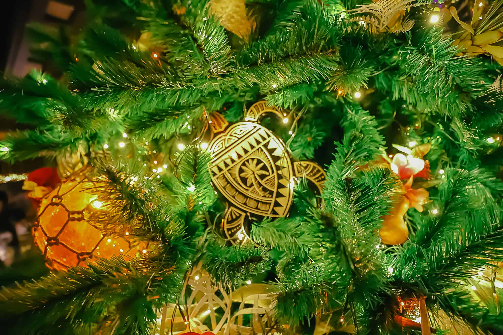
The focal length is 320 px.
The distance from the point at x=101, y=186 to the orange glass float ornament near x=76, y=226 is ten centimetres.
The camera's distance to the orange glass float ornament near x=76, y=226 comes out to thirty-two centimetres.
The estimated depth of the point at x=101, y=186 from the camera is twenty-five centimetres.
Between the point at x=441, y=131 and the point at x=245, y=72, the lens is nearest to the point at x=245, y=72.
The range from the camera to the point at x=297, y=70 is thirty-one centimetres.
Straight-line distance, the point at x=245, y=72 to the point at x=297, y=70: five centimetres.
